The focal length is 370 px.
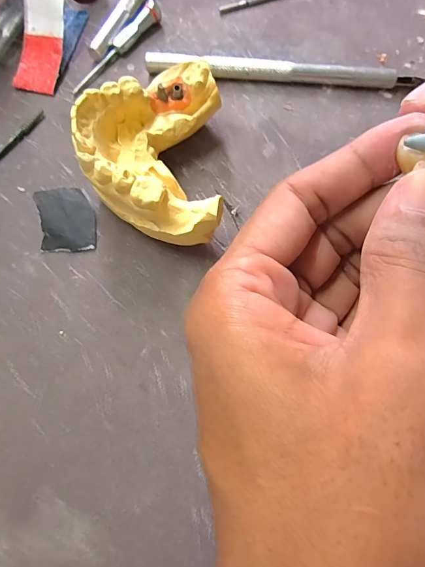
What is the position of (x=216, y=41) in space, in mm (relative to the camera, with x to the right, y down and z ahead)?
(2, -120, 189)

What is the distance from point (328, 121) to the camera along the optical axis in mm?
173

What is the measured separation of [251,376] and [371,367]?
0.96 inches

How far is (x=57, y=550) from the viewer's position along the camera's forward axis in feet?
0.393

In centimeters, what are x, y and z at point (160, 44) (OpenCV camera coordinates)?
(-2.6, -12.0, 19.0)

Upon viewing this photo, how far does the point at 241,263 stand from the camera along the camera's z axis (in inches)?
3.91

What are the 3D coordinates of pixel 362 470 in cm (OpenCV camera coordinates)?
(2.5, 3.2, 6.1)

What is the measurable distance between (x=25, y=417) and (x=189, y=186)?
0.112 m

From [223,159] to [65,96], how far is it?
83 mm

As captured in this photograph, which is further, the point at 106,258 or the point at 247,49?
the point at 247,49

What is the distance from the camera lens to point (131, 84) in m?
0.141

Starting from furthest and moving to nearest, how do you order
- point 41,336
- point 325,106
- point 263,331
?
point 325,106
point 41,336
point 263,331

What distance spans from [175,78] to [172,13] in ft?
0.233

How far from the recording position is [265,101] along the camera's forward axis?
0.579ft

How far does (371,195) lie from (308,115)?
0.262 feet

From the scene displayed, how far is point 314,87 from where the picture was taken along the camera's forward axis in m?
0.178

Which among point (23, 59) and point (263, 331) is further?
point (23, 59)

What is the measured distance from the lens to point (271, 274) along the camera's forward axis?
3.97 inches

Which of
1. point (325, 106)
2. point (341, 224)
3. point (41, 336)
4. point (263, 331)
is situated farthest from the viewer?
point (325, 106)

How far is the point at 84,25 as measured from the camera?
7.66 inches

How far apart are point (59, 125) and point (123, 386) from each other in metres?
0.124

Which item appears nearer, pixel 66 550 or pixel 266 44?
pixel 66 550

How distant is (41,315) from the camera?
148mm
